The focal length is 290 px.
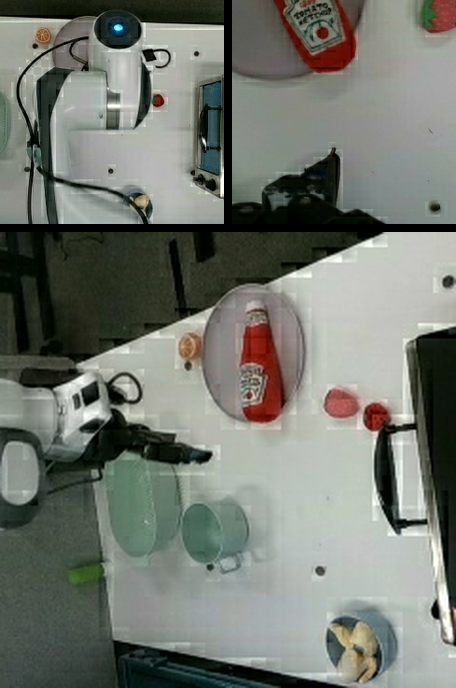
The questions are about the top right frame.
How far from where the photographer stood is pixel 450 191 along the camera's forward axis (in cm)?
35.2

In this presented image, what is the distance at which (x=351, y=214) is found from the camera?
0.087 meters

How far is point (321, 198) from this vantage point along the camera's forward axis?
4.16 inches

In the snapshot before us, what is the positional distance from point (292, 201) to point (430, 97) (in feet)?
0.902

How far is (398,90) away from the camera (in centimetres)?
34.5

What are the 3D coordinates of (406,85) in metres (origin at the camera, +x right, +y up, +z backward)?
(0.076, 0.032, -0.345)

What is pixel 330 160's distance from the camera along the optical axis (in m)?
0.143

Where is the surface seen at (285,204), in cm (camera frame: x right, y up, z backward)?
(-2.1, -3.4, -10.5)

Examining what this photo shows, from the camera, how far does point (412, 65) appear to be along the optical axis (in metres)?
0.344

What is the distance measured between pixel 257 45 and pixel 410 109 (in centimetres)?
19.0

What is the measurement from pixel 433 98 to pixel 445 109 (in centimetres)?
2.0

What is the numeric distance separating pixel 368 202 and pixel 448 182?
100mm

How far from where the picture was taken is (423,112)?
0.345 m

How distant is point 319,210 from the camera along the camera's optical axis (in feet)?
0.316

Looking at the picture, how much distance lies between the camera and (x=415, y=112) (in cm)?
34.5

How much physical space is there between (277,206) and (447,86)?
288 mm

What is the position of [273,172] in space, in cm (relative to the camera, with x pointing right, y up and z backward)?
(-8.5, -7.4, -35.2)
